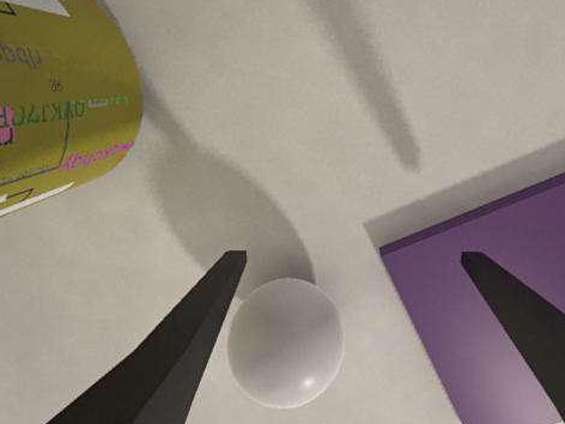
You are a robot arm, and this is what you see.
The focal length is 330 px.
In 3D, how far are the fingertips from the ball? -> I'd put it at 35 mm.
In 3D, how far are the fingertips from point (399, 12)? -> I'd put it at 83 mm.
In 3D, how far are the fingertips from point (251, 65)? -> I'd put it at 75 mm.
